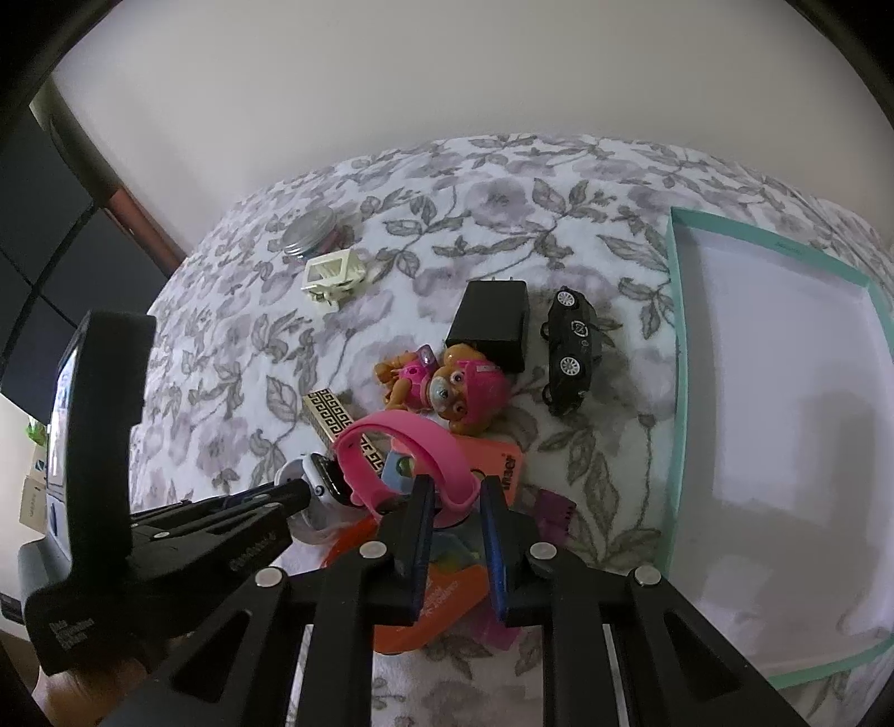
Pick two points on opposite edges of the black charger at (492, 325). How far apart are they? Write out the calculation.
True span ≈ 4.2 cm
Opposite edges: (453, 321), (527, 329)
Apparent span = √((527 − 453)² + (329 − 321)²) = 74 px
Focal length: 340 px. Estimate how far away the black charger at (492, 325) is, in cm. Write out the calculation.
Depth = focal length × true span / apparent span = 340 × 4.2 / 74 = 19.3 cm
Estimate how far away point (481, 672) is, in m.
0.13
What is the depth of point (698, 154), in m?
0.26
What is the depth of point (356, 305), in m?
0.27
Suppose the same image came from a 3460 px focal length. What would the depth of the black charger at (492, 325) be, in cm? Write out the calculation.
Depth = focal length × true span / apparent span = 3460 × 4.2 / 74 = 196.4 cm
